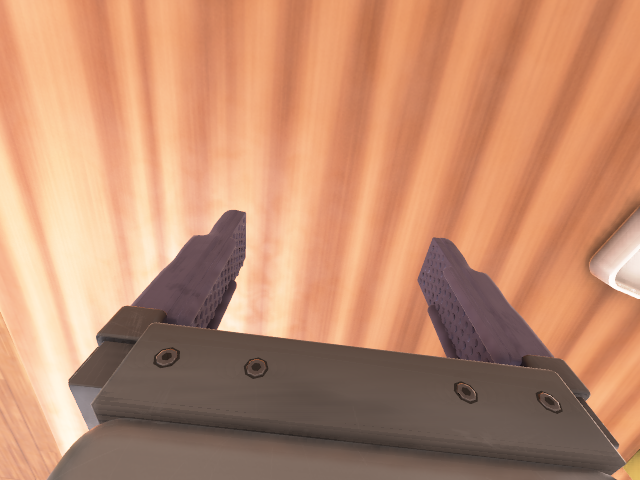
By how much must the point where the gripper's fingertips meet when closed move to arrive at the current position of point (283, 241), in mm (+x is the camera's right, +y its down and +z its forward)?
(-44, -2, 127)

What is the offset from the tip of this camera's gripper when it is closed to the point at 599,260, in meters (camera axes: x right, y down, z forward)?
(0.245, 0.015, 0.110)

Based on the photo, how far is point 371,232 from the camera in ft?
0.896

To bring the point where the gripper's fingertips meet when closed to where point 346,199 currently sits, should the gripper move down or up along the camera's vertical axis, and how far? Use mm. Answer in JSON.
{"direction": "up", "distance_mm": 40}

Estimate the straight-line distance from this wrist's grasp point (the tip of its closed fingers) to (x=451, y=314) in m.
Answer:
0.063

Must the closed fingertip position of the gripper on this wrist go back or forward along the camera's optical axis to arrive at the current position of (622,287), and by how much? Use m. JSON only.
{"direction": "forward", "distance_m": 0.103}

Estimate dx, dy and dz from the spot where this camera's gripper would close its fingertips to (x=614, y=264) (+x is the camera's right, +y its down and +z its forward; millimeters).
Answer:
(246, 17, 97)

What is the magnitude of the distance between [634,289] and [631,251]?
2.47 inches

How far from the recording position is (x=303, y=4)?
0.670 ft

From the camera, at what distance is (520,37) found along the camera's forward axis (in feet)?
0.679

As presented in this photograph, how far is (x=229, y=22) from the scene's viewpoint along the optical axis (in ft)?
0.690

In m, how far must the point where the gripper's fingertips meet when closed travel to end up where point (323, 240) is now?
0.125

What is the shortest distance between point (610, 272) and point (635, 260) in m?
0.046

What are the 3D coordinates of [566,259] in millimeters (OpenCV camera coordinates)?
(235, 19, 276)

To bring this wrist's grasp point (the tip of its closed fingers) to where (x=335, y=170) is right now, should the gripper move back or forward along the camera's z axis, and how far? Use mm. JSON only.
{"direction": "forward", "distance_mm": 97}

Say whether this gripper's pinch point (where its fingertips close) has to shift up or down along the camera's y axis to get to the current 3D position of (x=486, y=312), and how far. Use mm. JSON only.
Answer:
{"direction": "down", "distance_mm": 21}

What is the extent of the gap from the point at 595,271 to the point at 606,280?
0.012 meters

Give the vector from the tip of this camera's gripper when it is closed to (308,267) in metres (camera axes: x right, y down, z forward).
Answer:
(-0.020, 0.024, 0.138)

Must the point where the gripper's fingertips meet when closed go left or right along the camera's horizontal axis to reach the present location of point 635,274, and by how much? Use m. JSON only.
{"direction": "right", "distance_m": 0.292}

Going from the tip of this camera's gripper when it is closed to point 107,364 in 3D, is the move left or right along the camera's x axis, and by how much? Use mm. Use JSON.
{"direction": "left", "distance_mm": 57}
